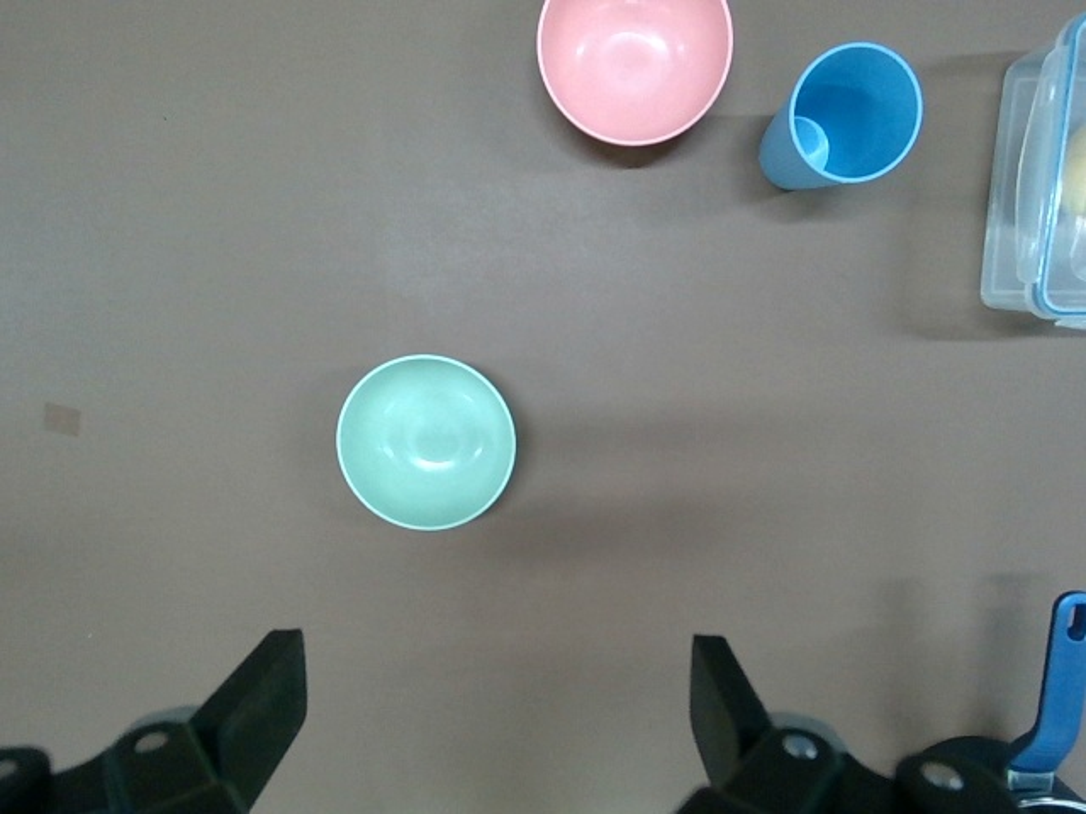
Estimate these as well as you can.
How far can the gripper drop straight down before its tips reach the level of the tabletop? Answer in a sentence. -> The tool tip's height over the tabletop is 38.0 cm.
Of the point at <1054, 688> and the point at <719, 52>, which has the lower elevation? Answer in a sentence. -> Of the point at <1054, 688> and the point at <719, 52>, the point at <719, 52> is lower.
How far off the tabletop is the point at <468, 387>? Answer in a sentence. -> Relative to the tabletop, the height of the point at <468, 387> is 1.6 cm.
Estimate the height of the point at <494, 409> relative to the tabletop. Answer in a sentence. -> Relative to the tabletop, the height of the point at <494, 409> is 1.9 cm.
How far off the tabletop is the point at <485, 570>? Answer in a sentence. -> Relative to the tabletop, the height of the point at <485, 570> is 0.0 cm.
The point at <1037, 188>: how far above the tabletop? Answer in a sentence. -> The point at <1037, 188> is 6.3 cm above the tabletop.
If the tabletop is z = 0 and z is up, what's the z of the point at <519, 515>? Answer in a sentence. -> Measured up from the tabletop, the point at <519, 515> is at 0.0 cm.
